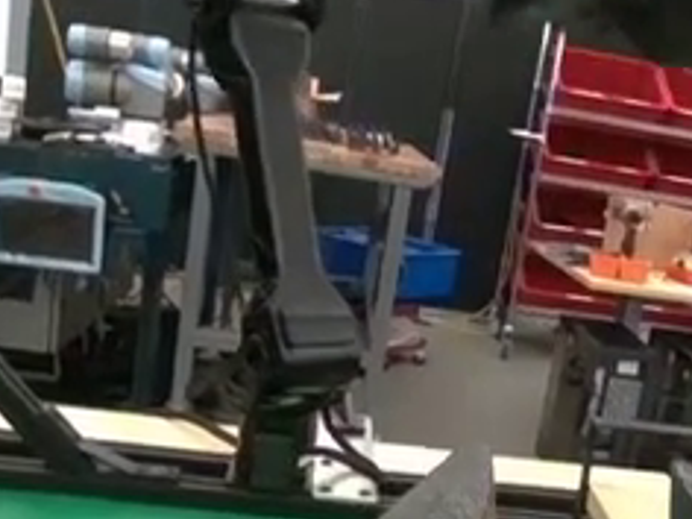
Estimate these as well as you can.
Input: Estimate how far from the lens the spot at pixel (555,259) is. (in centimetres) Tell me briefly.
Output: The spot at pixel (555,259) sits 329cm from the camera.
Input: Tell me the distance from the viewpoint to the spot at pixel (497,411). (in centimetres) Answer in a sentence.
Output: The distance from the camera to the spot at pixel (497,411) is 359cm.
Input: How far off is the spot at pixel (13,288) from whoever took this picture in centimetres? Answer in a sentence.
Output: From the lens, the spot at pixel (13,288) is about 274cm away.
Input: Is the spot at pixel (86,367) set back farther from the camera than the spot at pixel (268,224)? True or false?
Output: True
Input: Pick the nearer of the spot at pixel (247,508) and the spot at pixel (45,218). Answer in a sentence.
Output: Between the spot at pixel (45,218) and the spot at pixel (247,508), the nearer to the camera turns out to be the spot at pixel (247,508).
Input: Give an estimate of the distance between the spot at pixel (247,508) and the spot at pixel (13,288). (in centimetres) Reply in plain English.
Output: Straight-line distance, the spot at pixel (247,508) to the spot at pixel (13,288): 220cm.
